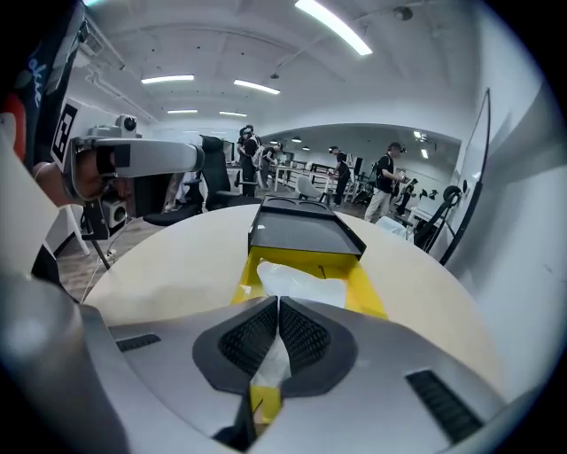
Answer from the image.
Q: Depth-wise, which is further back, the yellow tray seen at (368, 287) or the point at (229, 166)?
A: the point at (229, 166)
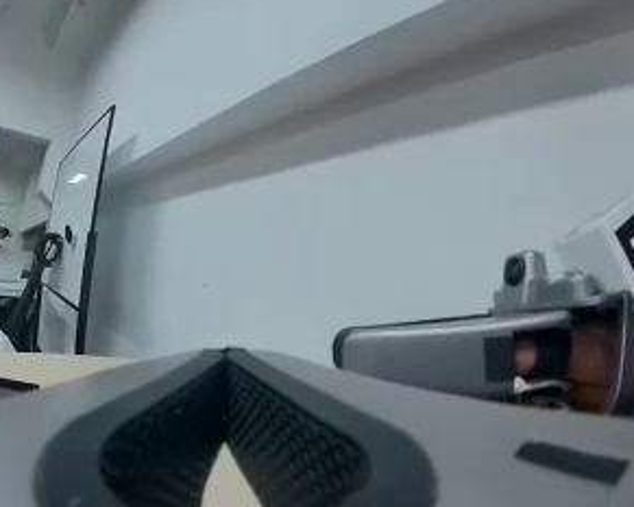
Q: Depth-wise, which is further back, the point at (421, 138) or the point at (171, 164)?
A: the point at (171, 164)
